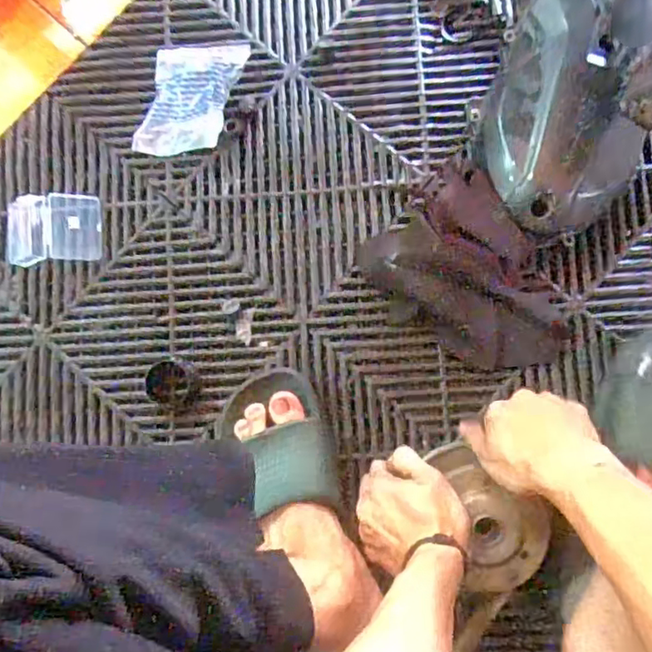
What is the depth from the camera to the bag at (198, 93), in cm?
65.4
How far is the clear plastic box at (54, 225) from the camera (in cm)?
65.4
